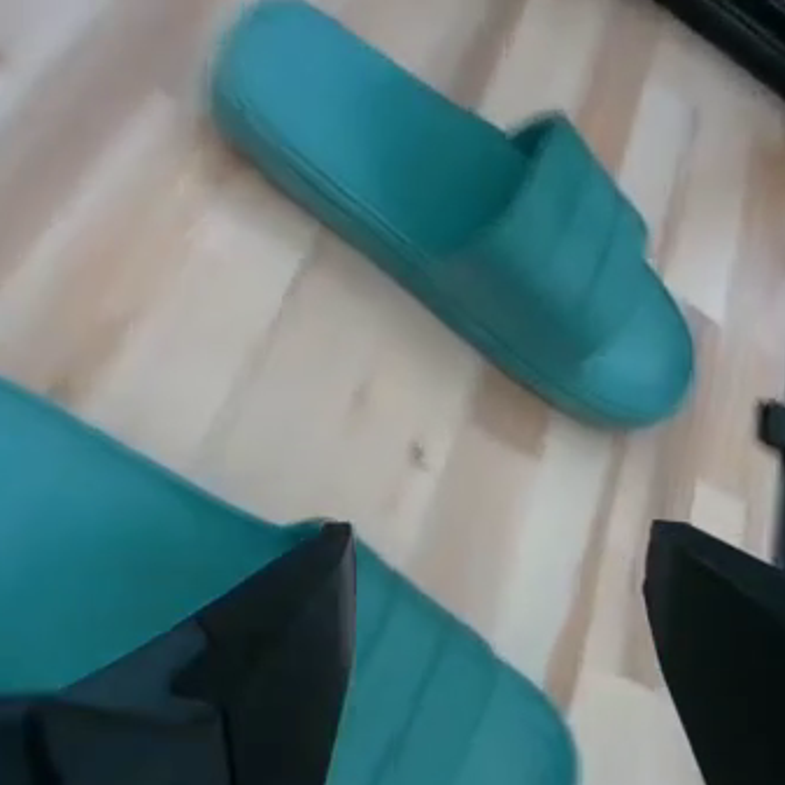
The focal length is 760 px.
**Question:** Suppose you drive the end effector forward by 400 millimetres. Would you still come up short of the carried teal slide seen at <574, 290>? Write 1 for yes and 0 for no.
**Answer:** 0

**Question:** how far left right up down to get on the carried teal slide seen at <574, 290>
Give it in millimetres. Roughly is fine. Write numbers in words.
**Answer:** Right by forty-six millimetres, up by zero millimetres

